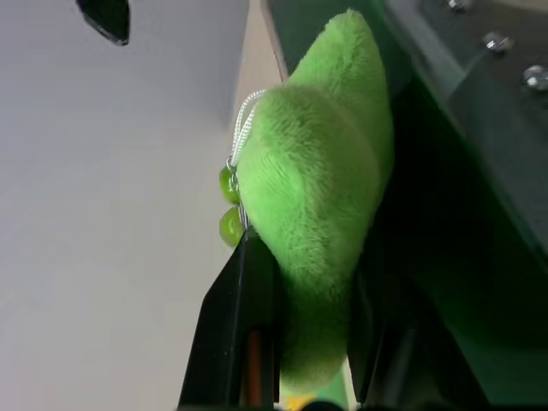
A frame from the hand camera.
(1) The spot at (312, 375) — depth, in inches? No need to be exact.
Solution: About 3in from the camera.
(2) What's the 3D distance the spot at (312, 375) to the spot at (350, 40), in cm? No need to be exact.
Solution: Somewhere around 8cm.
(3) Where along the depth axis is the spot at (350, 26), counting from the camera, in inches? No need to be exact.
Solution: The spot at (350, 26) sits about 3in away.
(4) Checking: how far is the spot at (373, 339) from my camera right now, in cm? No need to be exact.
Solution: It's about 6cm away.
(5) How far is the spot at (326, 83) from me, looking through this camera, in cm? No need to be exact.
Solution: Roughly 8cm.
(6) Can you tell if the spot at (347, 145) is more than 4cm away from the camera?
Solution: yes
